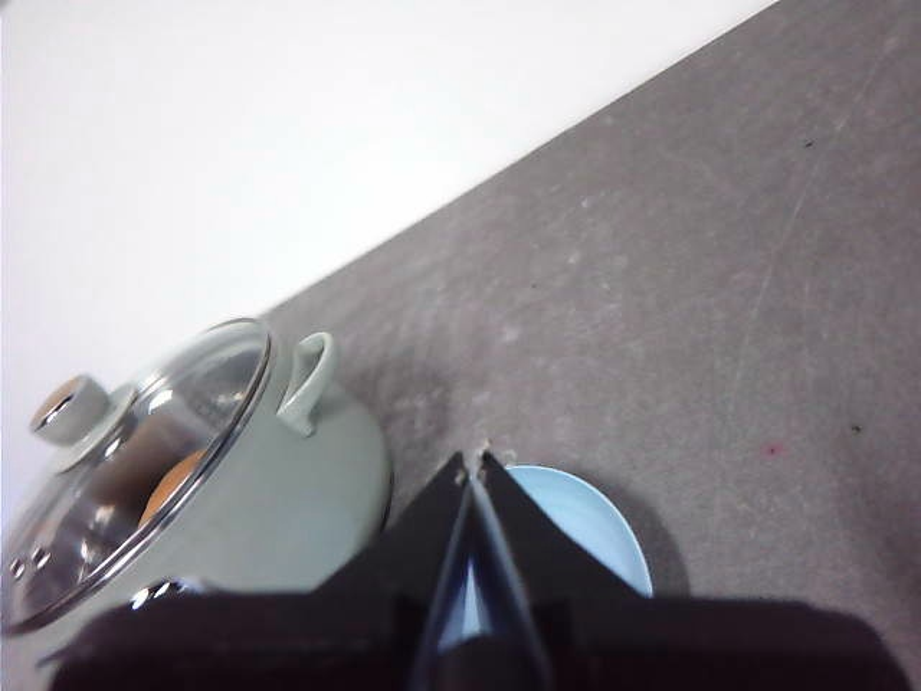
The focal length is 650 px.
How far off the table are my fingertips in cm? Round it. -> The drop is 19 cm.
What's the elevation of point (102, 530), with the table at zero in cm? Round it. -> Its height is 9 cm.
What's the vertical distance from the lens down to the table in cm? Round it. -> It's 27 cm up.
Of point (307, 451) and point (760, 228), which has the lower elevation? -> Point (760, 228) is lower.
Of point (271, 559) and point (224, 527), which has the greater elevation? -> Point (224, 527) is higher.
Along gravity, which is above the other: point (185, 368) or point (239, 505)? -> It's point (185, 368).
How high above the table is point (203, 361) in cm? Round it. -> It's 13 cm up.
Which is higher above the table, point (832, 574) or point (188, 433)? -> It's point (188, 433).
